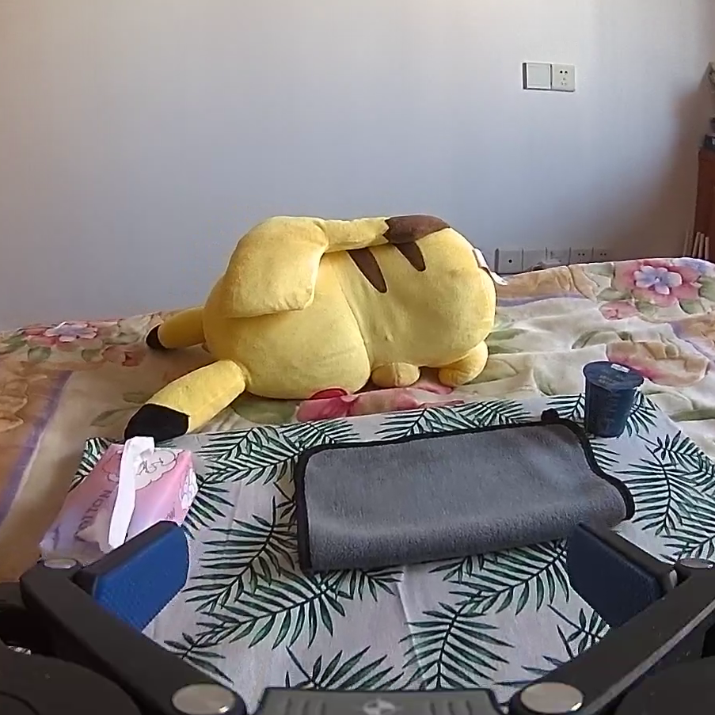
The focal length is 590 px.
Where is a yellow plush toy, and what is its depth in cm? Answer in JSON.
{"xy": [312, 308], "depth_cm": 70.8}
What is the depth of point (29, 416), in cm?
67.5
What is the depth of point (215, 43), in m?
1.396
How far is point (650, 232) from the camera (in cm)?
181.7
